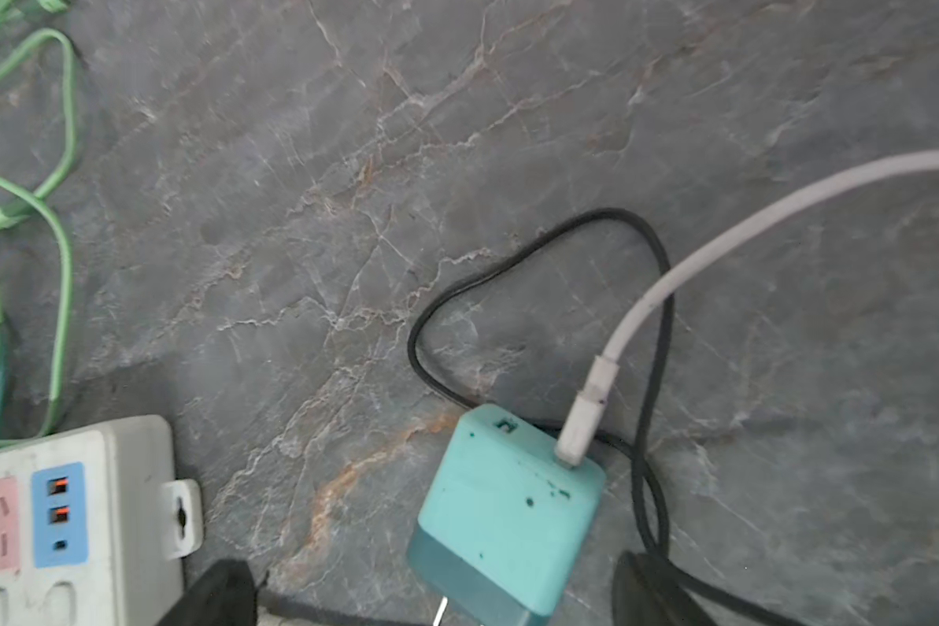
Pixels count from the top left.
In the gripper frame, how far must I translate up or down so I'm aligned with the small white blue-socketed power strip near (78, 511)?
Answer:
down: 76 mm
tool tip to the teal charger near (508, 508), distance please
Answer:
46 mm
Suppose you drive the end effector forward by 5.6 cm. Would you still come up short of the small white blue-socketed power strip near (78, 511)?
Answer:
yep
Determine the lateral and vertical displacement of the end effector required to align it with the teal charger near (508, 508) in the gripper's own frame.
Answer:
right: 21 mm, down: 22 mm
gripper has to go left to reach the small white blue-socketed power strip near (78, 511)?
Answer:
yep
